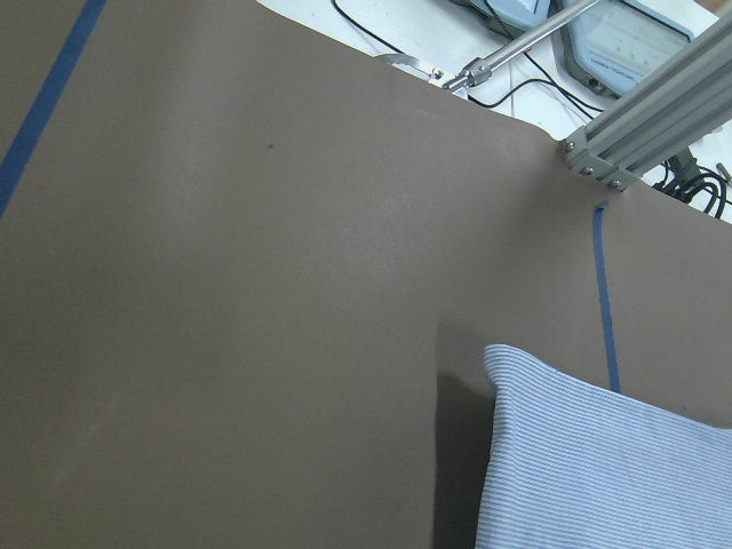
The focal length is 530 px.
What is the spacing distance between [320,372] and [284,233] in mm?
84

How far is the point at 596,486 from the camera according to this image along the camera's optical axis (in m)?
0.32

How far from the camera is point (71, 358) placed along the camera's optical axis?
0.24 meters

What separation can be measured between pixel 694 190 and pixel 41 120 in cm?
66.8

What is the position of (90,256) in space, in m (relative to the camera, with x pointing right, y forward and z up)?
(-0.135, 0.260, 0.010)

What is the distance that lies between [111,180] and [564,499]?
30.6 cm

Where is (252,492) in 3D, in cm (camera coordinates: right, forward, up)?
(-5.4, 25.0, -10.1)

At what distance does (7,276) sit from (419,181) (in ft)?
0.83

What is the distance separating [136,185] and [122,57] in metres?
0.09

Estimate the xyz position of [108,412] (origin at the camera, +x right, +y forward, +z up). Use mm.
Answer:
(-115, 237, -60)

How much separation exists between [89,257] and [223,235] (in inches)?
2.67

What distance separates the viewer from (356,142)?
1.201 feet

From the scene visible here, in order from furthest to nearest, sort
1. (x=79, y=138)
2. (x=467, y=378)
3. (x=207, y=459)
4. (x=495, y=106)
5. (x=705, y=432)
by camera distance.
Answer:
(x=495, y=106)
(x=705, y=432)
(x=467, y=378)
(x=79, y=138)
(x=207, y=459)

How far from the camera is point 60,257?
0.25m

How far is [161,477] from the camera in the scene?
23.6 cm

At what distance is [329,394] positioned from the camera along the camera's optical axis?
28.7cm

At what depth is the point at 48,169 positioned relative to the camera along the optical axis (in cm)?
26.7

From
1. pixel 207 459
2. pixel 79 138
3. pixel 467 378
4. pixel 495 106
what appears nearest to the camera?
pixel 207 459

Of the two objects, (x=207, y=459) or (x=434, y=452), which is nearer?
(x=207, y=459)

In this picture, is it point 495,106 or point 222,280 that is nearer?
point 222,280

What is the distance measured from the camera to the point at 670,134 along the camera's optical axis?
0.41m

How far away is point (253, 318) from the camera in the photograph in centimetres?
28.4

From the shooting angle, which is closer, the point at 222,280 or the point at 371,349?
the point at 222,280
